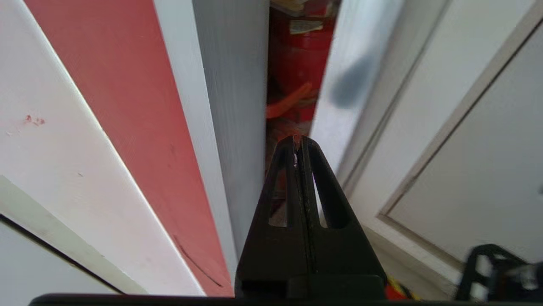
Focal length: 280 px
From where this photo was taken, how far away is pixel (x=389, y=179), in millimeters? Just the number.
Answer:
1033
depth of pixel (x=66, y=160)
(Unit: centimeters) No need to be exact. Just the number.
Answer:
28
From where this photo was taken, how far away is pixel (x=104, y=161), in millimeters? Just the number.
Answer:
316
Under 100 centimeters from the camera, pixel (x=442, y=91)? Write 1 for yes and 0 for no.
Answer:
1
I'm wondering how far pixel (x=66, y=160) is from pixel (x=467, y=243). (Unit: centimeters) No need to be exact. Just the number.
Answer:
131
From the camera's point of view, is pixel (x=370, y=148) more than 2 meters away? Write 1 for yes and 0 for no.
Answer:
0
